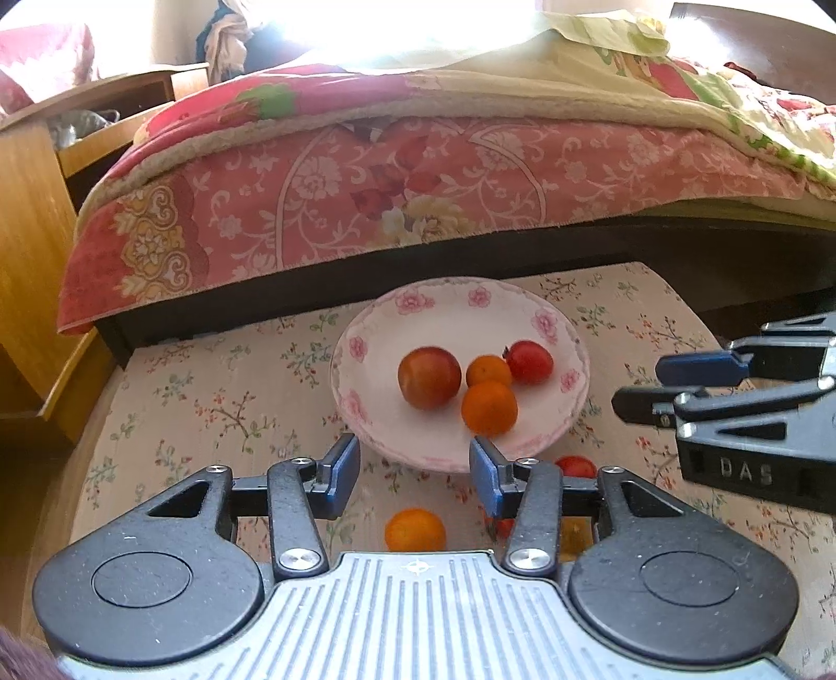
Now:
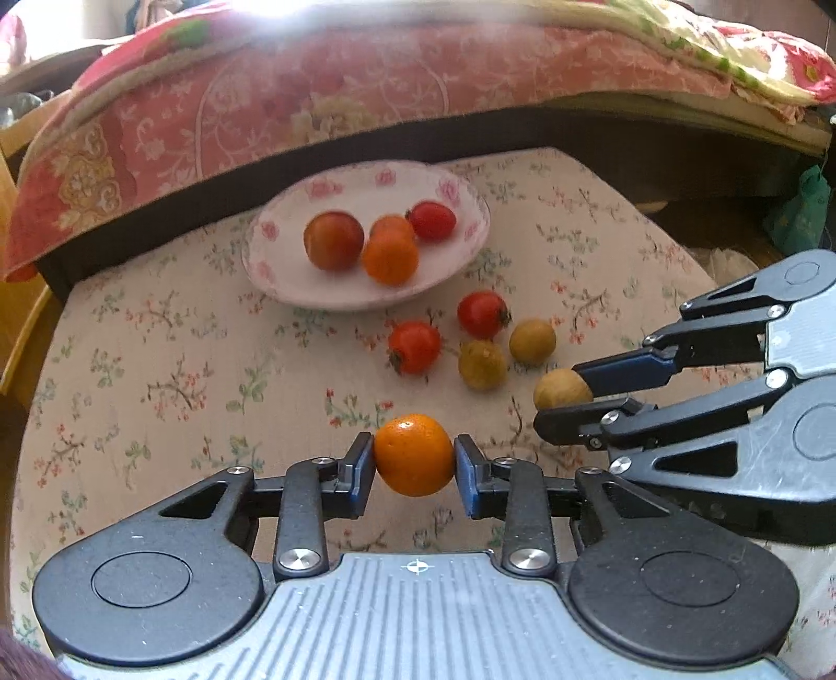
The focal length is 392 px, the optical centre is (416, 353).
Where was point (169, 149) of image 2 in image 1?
[246, 230]
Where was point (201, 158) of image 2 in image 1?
[282, 246]
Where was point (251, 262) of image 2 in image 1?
[340, 392]
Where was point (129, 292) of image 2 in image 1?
[197, 378]
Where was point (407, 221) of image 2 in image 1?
[505, 362]
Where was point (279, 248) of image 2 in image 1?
[367, 370]
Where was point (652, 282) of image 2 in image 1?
hidden
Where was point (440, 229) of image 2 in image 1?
[538, 375]
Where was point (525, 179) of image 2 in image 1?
[614, 303]
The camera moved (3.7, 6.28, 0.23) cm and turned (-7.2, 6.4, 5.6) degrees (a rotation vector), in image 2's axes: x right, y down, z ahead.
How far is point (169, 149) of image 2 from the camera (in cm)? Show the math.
Match in image 1: (246, 230)
Lens distortion: too large to triangulate
Depth by eye ≈ 27.8 cm
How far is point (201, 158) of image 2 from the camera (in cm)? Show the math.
Match in image 1: (282, 246)
Lens distortion: too large to triangulate
Depth by eye ≈ 29.4 cm
